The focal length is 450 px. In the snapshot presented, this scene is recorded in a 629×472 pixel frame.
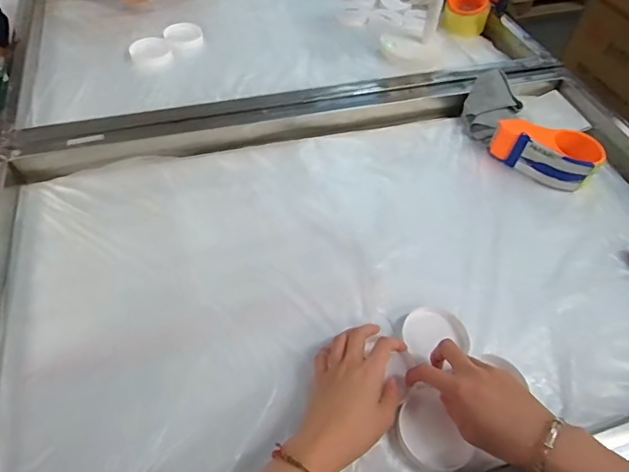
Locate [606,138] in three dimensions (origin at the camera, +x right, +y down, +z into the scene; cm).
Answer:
(52.7, -17.6, 80.4)

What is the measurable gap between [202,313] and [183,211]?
0.525ft

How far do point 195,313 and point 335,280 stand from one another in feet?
0.58

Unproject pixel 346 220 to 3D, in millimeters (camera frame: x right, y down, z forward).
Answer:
(45, -23, 641)

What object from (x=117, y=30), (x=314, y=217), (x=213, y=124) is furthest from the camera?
(x=117, y=30)

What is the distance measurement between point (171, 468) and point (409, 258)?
36.9 cm

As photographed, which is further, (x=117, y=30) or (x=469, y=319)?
(x=117, y=30)

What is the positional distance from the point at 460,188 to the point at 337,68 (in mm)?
377

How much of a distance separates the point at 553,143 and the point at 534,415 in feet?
1.50

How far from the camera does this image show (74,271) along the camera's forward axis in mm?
571

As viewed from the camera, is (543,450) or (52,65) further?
(52,65)

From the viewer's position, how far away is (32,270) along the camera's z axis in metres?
0.57

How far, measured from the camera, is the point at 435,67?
91.2 centimetres

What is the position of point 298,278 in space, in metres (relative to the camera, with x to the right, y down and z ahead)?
(-0.021, 0.054, 0.578)

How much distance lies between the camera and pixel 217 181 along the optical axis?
666 mm

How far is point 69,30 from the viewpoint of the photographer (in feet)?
3.00

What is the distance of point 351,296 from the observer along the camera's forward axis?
0.57 m

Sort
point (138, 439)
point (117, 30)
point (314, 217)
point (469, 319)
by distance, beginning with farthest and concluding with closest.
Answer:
1. point (117, 30)
2. point (314, 217)
3. point (469, 319)
4. point (138, 439)

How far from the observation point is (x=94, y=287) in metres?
0.56

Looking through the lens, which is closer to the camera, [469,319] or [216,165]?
[469,319]

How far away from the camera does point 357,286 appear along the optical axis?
582 millimetres

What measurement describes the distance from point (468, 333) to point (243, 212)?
335 mm

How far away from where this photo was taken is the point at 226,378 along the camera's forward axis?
505mm
